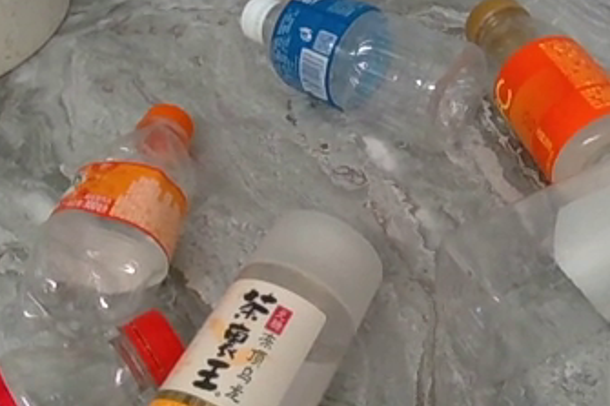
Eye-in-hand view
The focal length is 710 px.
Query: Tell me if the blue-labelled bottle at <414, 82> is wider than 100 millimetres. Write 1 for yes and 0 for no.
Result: 0
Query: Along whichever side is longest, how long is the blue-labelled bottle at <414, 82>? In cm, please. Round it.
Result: 16 centimetres
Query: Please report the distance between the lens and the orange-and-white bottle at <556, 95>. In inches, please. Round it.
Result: 14 inches
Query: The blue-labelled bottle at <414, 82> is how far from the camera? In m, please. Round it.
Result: 0.38 metres
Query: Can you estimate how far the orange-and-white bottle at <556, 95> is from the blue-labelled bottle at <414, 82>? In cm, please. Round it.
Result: 7 centimetres
